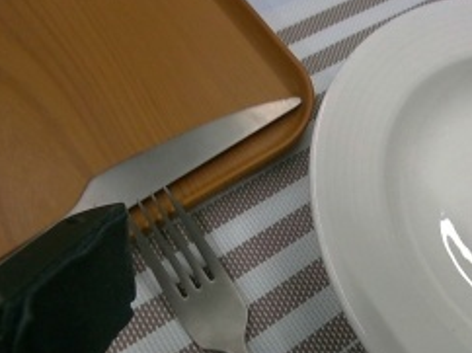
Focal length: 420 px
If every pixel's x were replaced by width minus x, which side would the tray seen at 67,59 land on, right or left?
right
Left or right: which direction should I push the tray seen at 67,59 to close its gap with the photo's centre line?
right
